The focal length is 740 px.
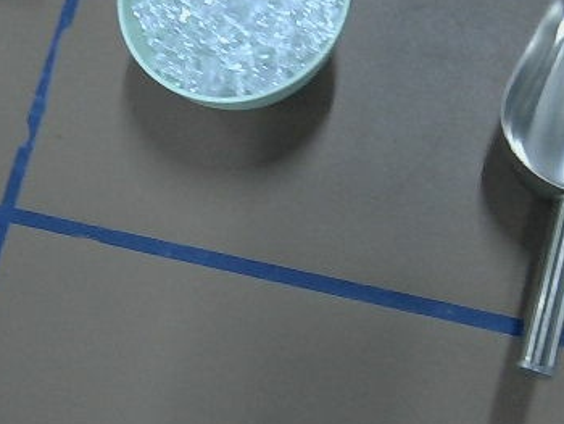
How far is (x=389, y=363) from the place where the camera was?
421 millimetres

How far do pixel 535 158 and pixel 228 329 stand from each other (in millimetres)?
196

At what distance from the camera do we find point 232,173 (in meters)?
0.460

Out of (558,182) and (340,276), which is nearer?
(558,182)

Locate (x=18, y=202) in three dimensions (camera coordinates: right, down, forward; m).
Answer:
(-0.168, -0.006, 0.473)

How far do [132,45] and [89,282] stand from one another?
145 mm

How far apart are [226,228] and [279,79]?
9.4cm

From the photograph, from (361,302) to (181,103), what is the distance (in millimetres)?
170

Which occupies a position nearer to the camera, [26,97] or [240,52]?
[240,52]

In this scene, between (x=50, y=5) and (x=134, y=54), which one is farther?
(x=50, y=5)

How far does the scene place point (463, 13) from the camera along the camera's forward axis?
46.6 centimetres

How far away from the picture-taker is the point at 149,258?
45.3cm

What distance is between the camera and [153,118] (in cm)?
47.5

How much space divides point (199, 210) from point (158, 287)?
0.174 feet

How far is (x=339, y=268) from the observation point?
437mm

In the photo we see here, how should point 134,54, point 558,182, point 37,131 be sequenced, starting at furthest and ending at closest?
point 37,131 → point 134,54 → point 558,182

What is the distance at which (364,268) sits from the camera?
43.5cm

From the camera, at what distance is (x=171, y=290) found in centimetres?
44.6

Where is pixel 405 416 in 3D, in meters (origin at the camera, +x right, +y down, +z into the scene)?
(0.069, 0.114, 0.413)

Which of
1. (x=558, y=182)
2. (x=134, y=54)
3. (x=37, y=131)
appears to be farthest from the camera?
(x=37, y=131)

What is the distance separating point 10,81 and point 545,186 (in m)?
0.342

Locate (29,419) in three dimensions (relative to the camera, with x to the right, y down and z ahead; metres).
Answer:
(-0.150, 0.124, 0.438)

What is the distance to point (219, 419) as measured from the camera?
42.4 centimetres
